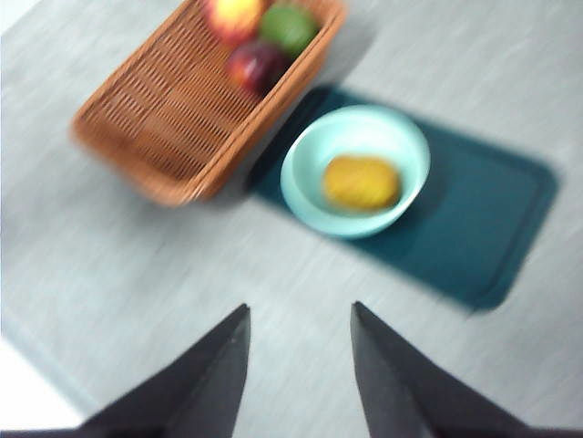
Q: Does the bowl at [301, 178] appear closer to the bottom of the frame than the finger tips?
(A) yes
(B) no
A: (B) no
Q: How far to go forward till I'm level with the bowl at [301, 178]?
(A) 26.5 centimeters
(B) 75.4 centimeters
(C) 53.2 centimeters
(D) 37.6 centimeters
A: (A) 26.5 centimeters
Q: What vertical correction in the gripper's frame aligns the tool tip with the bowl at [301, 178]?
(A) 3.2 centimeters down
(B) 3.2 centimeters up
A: (A) 3.2 centimeters down
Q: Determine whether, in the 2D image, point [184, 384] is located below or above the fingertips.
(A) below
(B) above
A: (A) below
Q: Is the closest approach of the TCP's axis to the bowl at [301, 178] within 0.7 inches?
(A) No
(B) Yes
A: (A) No
